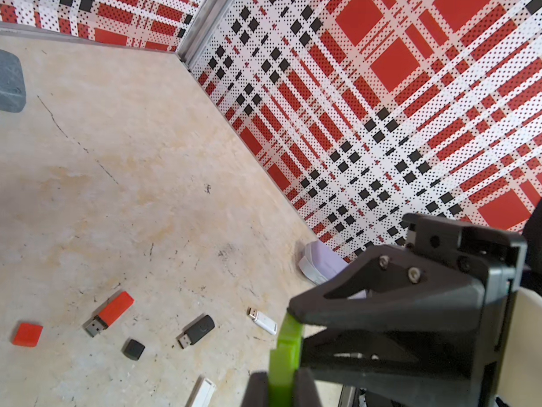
Between the red drive located at [109, 313] and the black drive located at [197, 330], which is further from where the shot was taken? black drive
How much distance separates the camera from the black cap located at [134, 349], in inches? Just the number. 12.3
In this picture, how far from the camera is the red cap located at [27, 334], in inches? Just the number. 10.4
Which is the far one, the white drive located at [199, 404] or point [215, 114]? point [215, 114]
What's the camera depth reading for point [399, 65], in inches? Just the number. 23.9
Work out how far point [426, 191] is from the camera's viewpoint. (in inches) Just the number. 25.7
